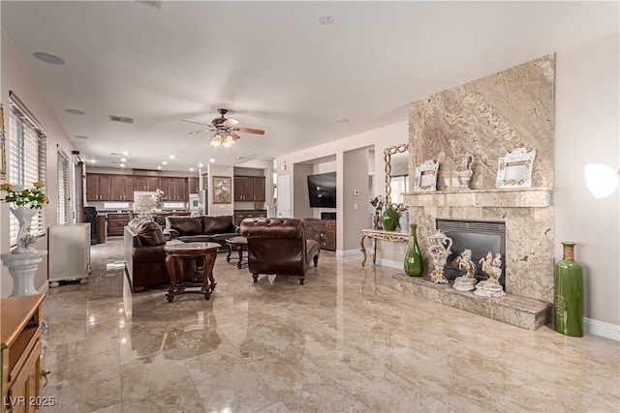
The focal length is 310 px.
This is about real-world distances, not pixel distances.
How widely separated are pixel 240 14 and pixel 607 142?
337 centimetres

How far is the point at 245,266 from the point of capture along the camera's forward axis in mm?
5832

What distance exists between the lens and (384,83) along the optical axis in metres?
3.73

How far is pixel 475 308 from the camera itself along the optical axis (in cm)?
328

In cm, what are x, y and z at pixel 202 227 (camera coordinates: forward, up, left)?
(730, -51, 255)

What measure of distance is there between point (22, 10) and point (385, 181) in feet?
16.6

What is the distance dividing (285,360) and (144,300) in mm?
2349

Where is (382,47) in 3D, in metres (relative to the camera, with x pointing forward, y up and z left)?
(2.89, 1.49, -0.68)

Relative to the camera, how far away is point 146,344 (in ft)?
8.38

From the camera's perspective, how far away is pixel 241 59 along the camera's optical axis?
122 inches

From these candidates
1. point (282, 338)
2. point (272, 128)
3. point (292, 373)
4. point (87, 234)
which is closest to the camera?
point (292, 373)

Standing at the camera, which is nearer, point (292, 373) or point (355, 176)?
point (292, 373)

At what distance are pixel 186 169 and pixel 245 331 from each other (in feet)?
34.2

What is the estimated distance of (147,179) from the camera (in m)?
11.7

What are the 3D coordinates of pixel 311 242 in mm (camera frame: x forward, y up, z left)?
(5273, -615, -25)

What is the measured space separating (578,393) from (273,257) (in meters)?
3.44

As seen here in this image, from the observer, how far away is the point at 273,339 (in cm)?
266

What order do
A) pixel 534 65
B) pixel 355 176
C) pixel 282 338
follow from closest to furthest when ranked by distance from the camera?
pixel 282 338
pixel 534 65
pixel 355 176

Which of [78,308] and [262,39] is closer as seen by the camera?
[262,39]

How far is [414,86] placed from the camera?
384 centimetres

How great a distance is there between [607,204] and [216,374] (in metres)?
3.57

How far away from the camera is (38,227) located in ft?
13.0

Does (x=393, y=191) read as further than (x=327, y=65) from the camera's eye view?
Yes
